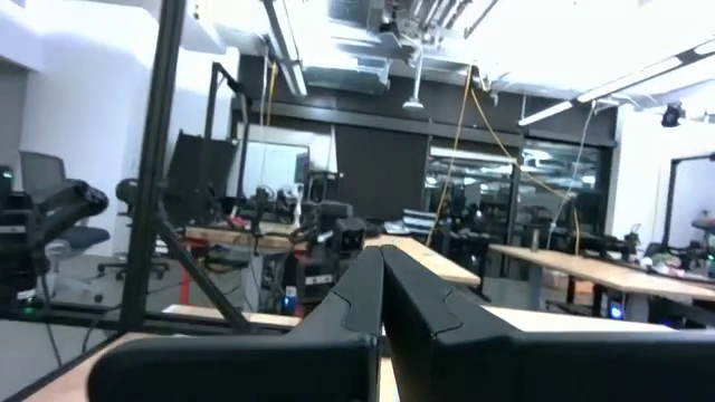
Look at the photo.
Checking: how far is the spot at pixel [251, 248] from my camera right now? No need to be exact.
Maybe 211 cm.

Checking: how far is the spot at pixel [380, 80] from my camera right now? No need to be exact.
Maybe 471 cm.

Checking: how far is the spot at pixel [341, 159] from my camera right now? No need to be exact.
Maybe 494 cm.

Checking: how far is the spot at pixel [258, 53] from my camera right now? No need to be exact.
Maybe 495 cm.

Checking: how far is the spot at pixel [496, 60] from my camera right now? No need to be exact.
Maybe 447 cm.

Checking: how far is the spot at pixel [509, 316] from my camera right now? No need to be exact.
Maybe 109 cm.

